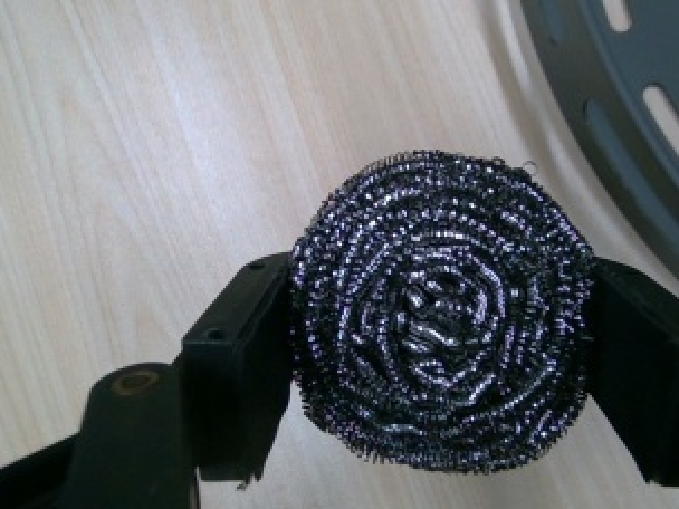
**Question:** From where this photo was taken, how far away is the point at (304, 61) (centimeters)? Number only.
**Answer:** 17.4

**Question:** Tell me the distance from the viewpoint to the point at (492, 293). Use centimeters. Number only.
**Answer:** 7.0

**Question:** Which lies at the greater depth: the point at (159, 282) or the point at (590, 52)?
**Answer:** point at (159, 282)

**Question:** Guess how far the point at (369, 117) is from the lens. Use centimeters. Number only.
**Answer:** 17.1

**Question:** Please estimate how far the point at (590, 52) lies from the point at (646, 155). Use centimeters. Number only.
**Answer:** 4.0

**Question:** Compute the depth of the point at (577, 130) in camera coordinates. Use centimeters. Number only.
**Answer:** 15.7

